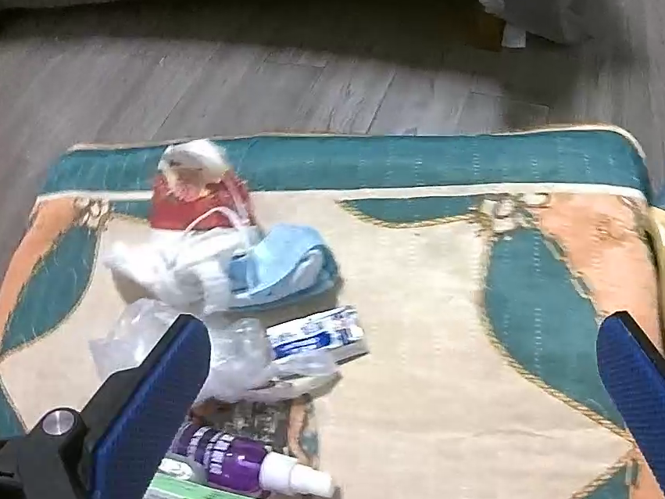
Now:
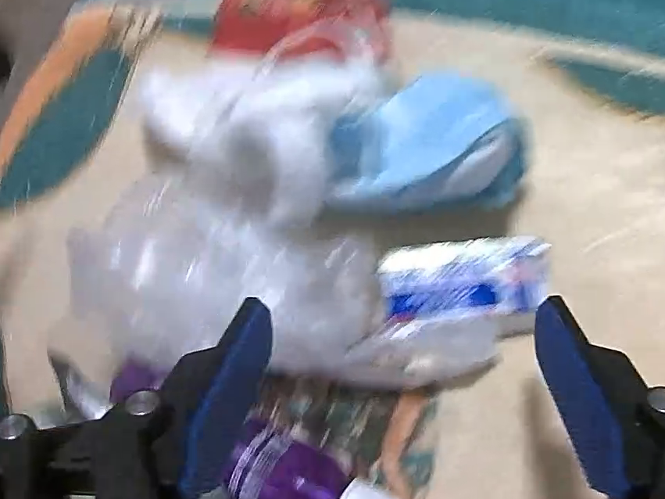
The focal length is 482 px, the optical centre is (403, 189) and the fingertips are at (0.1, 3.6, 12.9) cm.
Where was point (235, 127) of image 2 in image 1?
[178, 271]
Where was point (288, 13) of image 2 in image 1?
[196, 199]
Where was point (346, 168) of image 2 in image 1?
[240, 285]
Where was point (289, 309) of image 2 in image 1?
[219, 360]
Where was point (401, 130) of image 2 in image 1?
[265, 260]
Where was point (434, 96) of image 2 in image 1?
[281, 238]
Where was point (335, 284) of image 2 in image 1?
[243, 343]
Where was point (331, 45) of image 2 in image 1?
[224, 216]
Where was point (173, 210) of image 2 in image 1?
[150, 320]
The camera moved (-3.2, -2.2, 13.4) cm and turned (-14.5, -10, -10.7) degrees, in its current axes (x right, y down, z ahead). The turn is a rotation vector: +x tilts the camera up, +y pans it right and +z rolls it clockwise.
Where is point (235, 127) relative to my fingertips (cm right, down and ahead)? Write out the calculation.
Same point in image 1: (178, 271)
Lens distortion: too large to triangulate
Depth ≈ 13.7 cm
Right of the camera ≈ -5.0 cm
Down from the camera ≈ -1.9 cm
From the fingertips = (right, down, depth) - fingertips = (-5.0, -1.9, 13.7) - (0.1, 3.6, 12.9) = (-5.1, -5.5, 0.8) cm
If I closed now, would that point be between the fingertips? no
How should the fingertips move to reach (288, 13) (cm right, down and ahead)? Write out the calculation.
Same point in image 1: (196, 199)
Lens distortion: too large to triangulate
Depth ≈ 17.8 cm
Right of the camera ≈ -4.5 cm
Down from the camera ≈ -6.9 cm
From the fingertips = (right, down, depth) - fingertips = (-4.5, -6.9, 17.8) - (0.1, 3.6, 12.9) = (-4.6, -10.5, 4.9) cm
If I closed now, would that point be between the fingertips? no
